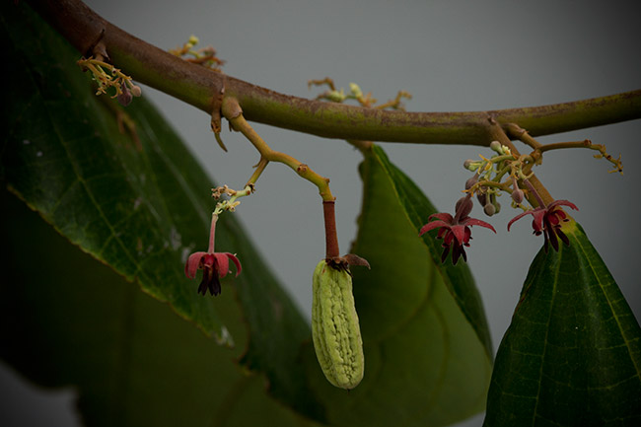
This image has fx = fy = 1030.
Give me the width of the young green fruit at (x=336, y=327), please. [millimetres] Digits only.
14
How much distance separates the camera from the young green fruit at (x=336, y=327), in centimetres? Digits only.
31.1
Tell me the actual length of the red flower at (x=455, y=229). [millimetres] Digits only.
21
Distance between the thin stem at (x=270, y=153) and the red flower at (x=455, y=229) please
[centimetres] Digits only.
6.1
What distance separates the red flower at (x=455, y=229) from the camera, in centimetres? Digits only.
31.2
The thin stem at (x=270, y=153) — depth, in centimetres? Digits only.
31.7
